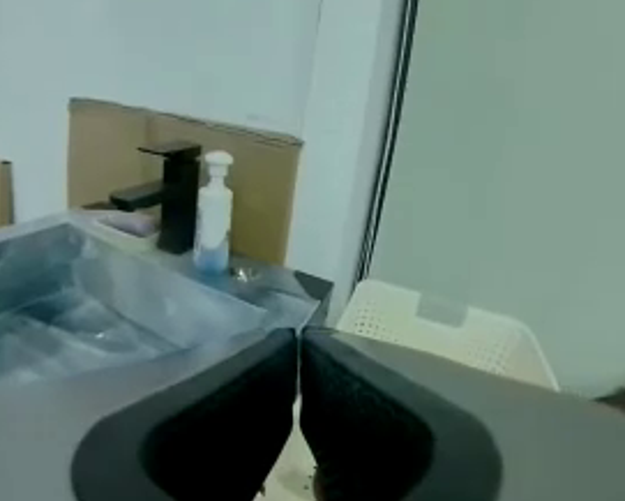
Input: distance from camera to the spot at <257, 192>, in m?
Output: 0.558 m
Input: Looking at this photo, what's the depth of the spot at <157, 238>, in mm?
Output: 542 mm
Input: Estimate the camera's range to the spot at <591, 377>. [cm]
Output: 71.3 cm
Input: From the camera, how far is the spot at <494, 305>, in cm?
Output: 72.4 cm
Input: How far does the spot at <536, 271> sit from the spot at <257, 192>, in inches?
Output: 23.0 in
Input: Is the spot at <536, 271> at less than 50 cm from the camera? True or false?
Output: false
